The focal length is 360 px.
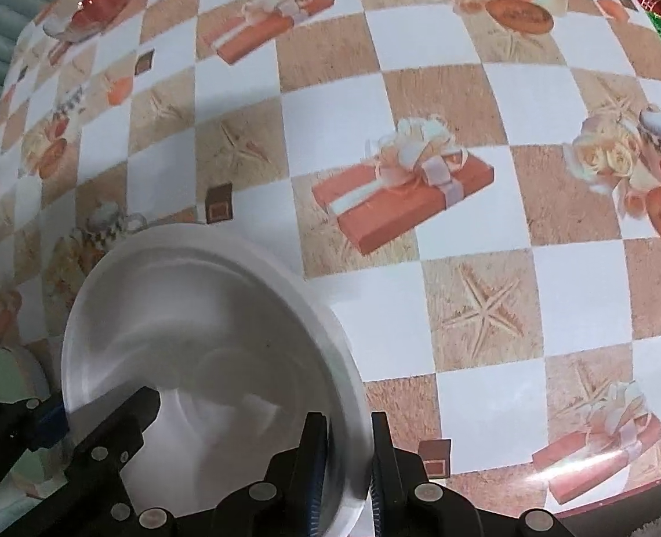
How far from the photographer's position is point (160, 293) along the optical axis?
0.130 meters

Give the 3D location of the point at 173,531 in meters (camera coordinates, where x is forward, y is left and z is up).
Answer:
(0.056, 0.035, -0.054)

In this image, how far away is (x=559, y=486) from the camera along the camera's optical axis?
0.522 feet

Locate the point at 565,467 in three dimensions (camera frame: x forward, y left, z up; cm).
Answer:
(16.0, -14.5, -11.5)

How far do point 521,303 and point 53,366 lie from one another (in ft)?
1.231

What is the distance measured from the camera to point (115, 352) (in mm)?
129

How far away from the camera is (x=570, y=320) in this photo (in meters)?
0.169

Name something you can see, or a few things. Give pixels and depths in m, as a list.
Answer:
- plate (205, 352): 0.142 m

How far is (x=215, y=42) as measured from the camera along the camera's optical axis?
0.754ft

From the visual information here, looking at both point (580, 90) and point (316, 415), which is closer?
point (316, 415)

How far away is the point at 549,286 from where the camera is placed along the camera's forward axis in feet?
0.568

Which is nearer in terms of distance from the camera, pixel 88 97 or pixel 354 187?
pixel 354 187

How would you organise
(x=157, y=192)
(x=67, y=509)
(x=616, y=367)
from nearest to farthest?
(x=67, y=509)
(x=616, y=367)
(x=157, y=192)

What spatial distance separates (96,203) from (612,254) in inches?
14.30

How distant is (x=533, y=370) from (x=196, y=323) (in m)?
0.174

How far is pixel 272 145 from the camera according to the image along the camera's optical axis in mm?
212

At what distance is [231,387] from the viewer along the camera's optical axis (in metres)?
0.140

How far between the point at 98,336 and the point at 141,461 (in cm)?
5.7
